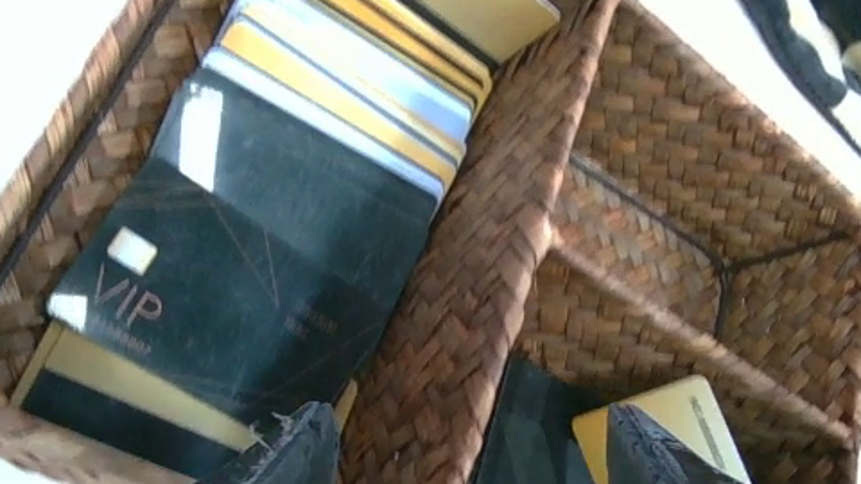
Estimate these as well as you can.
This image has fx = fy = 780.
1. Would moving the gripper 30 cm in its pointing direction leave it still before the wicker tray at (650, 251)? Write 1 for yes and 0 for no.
0
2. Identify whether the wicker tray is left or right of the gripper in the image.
right
